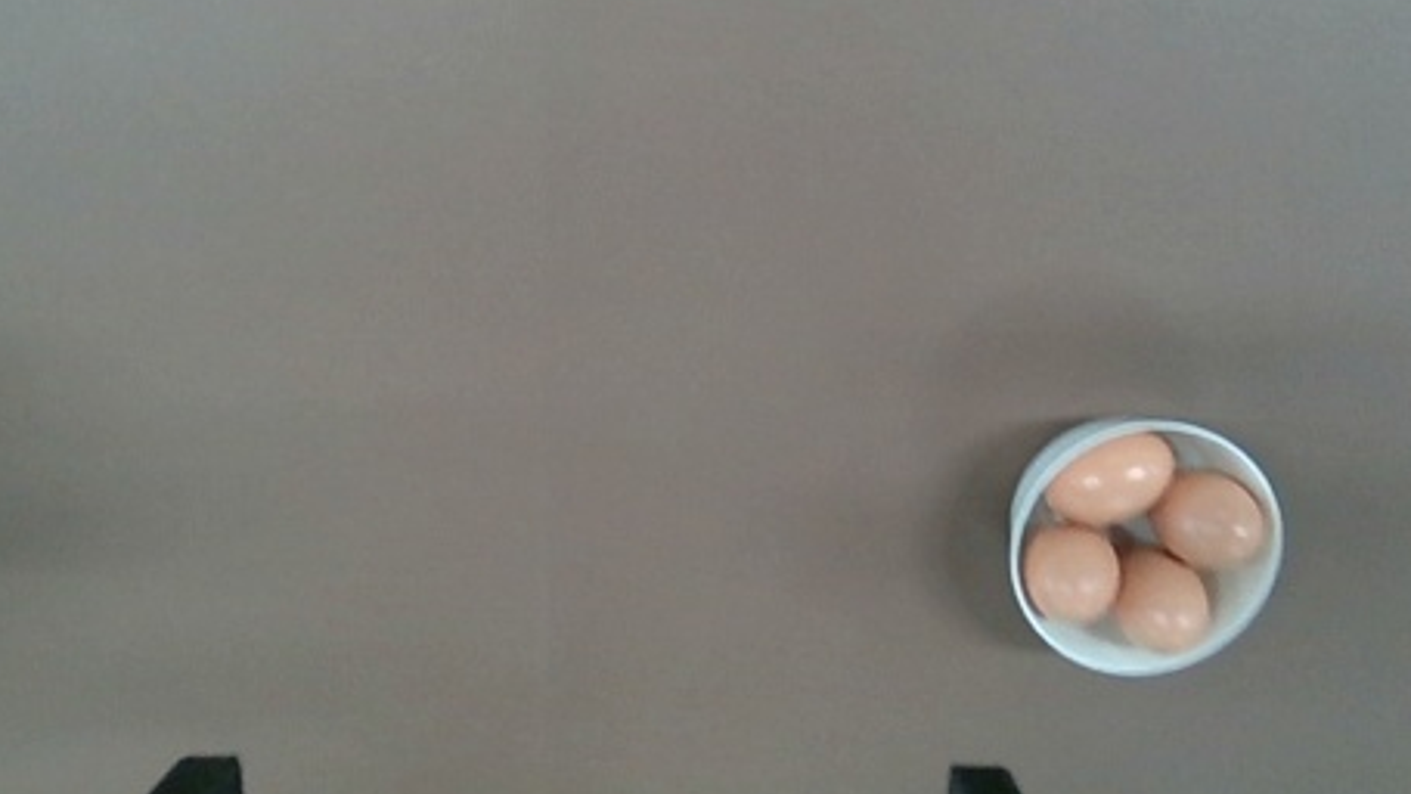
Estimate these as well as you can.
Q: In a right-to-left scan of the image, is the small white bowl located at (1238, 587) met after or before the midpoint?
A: Before
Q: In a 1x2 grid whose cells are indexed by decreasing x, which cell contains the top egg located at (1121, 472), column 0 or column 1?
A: Column 0
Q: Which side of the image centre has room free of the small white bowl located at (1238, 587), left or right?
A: Left
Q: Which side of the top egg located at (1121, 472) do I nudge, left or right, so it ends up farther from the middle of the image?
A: Left
